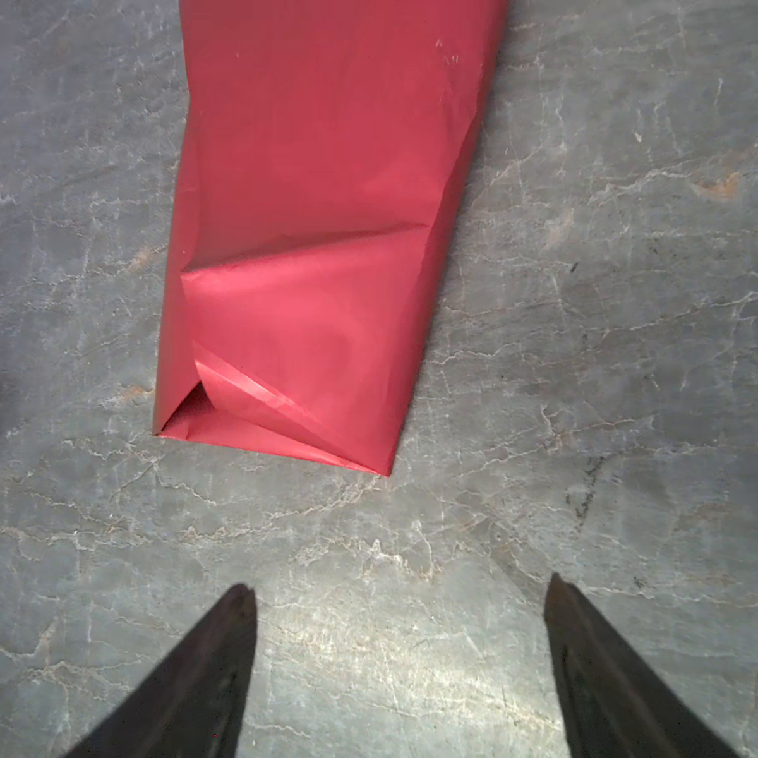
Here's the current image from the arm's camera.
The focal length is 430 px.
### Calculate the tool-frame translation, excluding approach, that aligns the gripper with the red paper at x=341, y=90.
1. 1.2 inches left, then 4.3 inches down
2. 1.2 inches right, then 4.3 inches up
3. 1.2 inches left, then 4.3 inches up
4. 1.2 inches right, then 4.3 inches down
3

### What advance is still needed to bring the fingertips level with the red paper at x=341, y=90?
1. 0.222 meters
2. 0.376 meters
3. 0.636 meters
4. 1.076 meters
1

